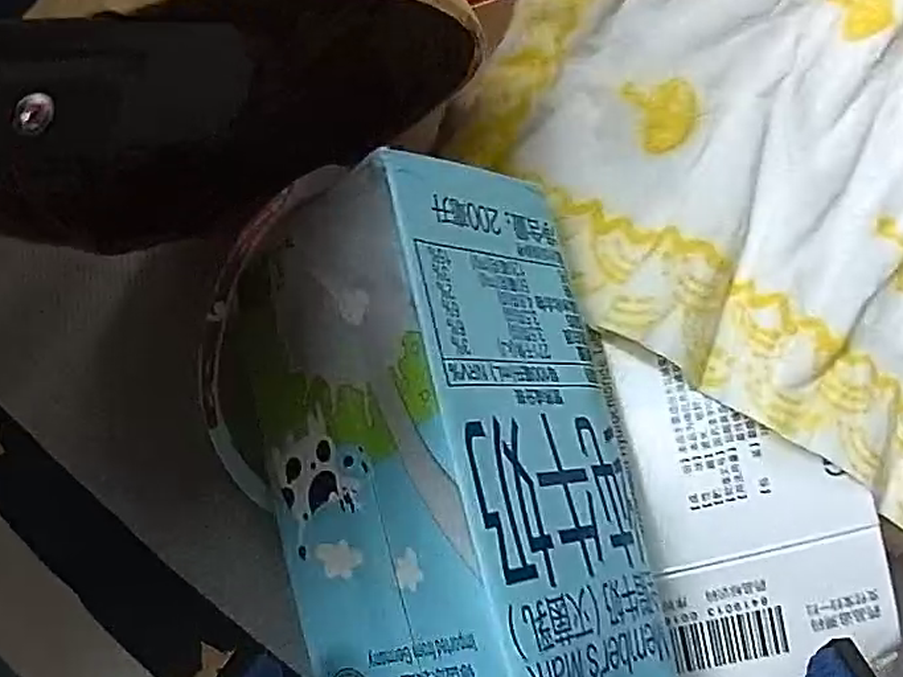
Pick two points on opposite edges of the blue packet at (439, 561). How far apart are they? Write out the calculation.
Actual size ≈ 5.7 cm
Edge pixels: (294, 598), (635, 512)
Size in pixels = √((635 − 294)² + (598 − 512)²) = 352 px
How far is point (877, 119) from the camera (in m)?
0.134
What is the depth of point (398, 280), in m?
0.112
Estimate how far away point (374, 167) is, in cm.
11.3
